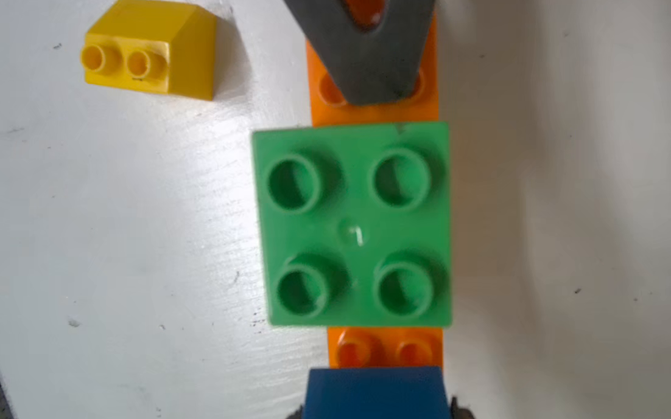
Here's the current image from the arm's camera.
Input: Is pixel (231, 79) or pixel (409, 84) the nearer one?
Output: pixel (409, 84)
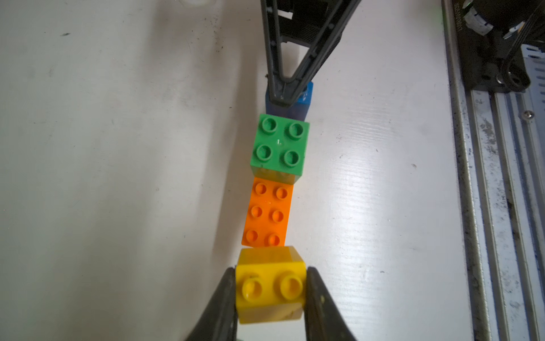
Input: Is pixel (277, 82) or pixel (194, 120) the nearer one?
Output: pixel (277, 82)
